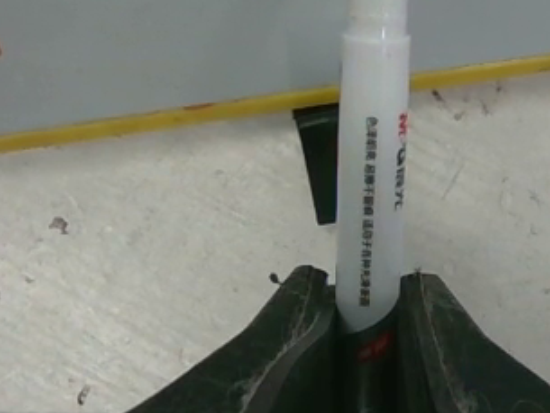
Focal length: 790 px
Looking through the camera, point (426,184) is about 0.189 metres away.
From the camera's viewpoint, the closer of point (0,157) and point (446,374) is point (446,374).
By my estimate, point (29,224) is 0.197 metres from the camera.
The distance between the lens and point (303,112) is 0.168 metres.
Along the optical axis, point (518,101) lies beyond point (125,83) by 0.031 metres.
